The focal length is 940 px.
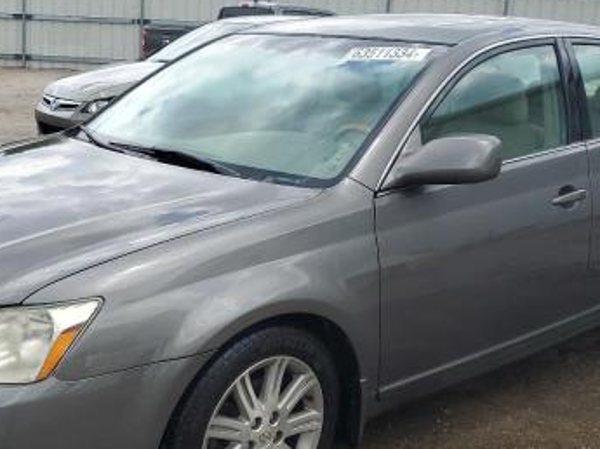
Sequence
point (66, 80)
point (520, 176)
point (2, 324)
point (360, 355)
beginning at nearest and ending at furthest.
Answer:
point (2, 324)
point (360, 355)
point (520, 176)
point (66, 80)

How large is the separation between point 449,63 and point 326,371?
130 cm

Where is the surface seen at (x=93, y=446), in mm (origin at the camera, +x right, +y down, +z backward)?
(-560, 599, -2493)

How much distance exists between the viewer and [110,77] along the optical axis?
9941mm

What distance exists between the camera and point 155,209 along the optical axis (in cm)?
296

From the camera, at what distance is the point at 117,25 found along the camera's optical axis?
23.0 metres

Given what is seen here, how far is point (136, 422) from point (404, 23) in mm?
2227

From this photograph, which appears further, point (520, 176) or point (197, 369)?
point (520, 176)

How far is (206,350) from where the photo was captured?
2647 millimetres

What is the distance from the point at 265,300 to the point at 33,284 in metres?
0.67

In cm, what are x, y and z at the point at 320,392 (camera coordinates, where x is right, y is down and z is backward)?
(7, 55, -307)

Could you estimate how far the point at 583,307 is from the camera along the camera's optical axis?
13.5 feet

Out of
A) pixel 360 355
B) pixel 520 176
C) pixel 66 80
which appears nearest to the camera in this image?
pixel 360 355

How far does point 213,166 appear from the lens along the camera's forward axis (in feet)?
11.1

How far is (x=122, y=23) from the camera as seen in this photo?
22909mm

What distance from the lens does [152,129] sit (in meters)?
3.83

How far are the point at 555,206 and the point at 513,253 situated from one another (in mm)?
333

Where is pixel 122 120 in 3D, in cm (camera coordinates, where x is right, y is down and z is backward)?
(-76, -44, -403)

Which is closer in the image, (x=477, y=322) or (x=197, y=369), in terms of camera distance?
(x=197, y=369)

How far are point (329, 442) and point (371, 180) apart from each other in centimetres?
91

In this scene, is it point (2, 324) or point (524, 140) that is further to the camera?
point (524, 140)

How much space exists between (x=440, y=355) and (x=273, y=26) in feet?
5.93

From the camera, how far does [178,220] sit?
288cm
